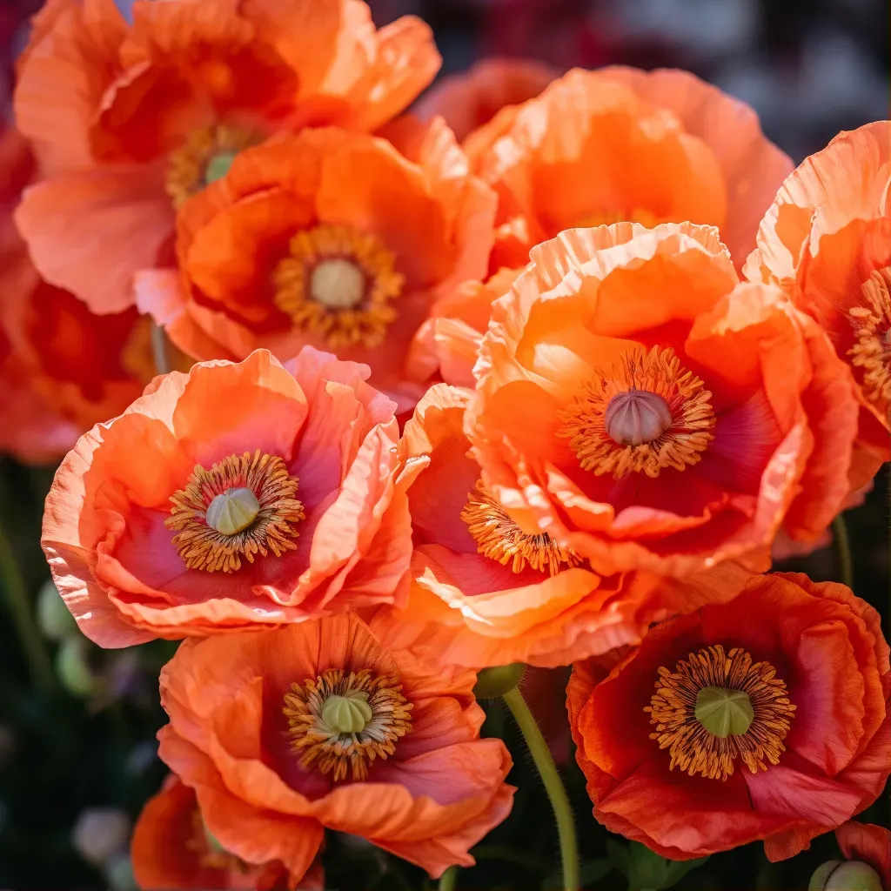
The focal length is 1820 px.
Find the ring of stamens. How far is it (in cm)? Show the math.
Pixel: (637, 395)
Opposite edges: (559, 436), (710, 398)
Apparent size = √((710 − 559)² + (436 − 398)²) = 156 px
Real size ≈ 3.3 cm
Distance from the camera = focal length × real size / apparent size = 1820 × 3.3 / 156 = 38.5 cm
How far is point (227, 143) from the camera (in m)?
0.511
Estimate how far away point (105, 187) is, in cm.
50.4
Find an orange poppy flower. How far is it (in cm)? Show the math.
Pixel: (659, 405)
Opposite edges: (490, 330), (848, 487)
Apparent size = √((848 − 490)² + (487 − 330)²) = 391 px
Real size ≈ 8.0 cm
Distance from the camera = focal length × real size / apparent size = 1820 × 8.0 / 391 = 37.2 cm
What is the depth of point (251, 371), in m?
0.405
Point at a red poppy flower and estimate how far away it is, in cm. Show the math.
Pixel: (330, 746)
Opposite edges: (161, 700), (512, 791)
Apparent size = √((512 − 161)² + (791 − 700)²) = 363 px
Real size ≈ 7.6 cm
Distance from the camera = focal length × real size / apparent size = 1820 × 7.6 / 363 = 38.1 cm
